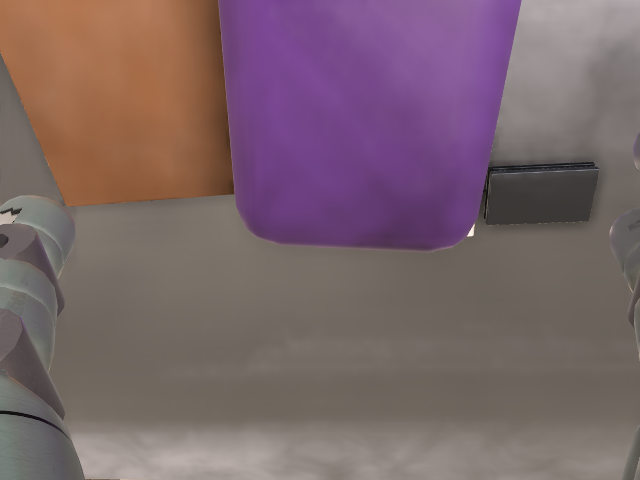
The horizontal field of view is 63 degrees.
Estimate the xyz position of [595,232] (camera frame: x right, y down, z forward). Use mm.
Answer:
(173, -5, 330)

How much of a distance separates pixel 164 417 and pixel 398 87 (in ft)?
1.220

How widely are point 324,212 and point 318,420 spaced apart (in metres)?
0.269

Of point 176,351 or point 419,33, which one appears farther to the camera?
point 176,351

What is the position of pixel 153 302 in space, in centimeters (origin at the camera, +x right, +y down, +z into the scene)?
(-12.2, 4.6, 38.7)

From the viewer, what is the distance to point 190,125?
10.55 inches

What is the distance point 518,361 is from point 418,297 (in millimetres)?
98

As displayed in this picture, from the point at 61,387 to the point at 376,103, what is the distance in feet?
1.260

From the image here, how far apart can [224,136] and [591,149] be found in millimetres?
207

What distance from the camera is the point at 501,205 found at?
0.313m

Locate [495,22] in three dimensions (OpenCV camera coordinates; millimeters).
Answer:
(63, -78, 189)

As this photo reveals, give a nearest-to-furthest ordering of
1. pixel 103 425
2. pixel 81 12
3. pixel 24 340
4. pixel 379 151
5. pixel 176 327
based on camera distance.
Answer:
pixel 24 340 < pixel 379 151 < pixel 81 12 < pixel 176 327 < pixel 103 425

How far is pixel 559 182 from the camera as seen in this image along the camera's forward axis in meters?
0.303

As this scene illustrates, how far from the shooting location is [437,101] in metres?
0.203

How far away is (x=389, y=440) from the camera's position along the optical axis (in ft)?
1.487

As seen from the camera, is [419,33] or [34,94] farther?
[34,94]

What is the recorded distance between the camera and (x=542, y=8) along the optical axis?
10.39 inches

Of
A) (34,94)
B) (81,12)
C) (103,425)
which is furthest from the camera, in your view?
(103,425)

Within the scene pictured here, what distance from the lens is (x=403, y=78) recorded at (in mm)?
199

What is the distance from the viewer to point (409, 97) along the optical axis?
0.664 ft

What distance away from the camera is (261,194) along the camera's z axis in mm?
232

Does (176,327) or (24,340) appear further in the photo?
(176,327)

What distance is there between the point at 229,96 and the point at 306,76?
0.037 m
